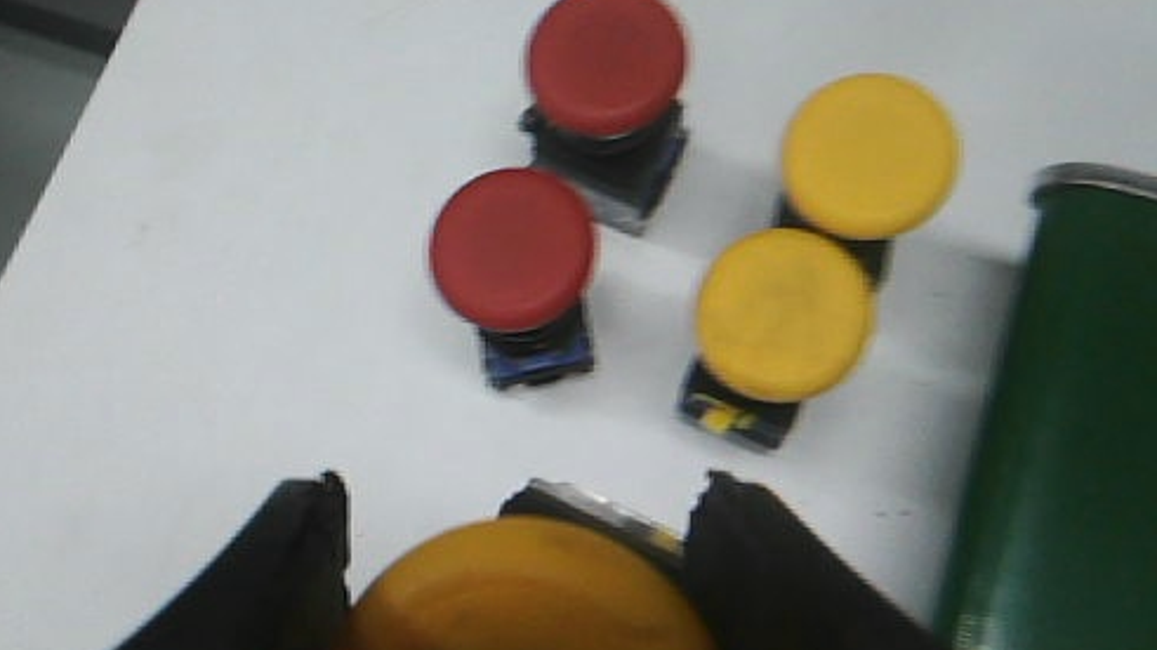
Q1. If a robot misplaced the yellow button located at (873, 144) onto the red button located at (514, 239)'s location, which direction in the image fixes it, left or right?
A1. right

Q2. Which side of the frame, right or left, would you cut away to lose the yellow button located at (873, 144) while keeping the red button located at (514, 239)?
A2. right

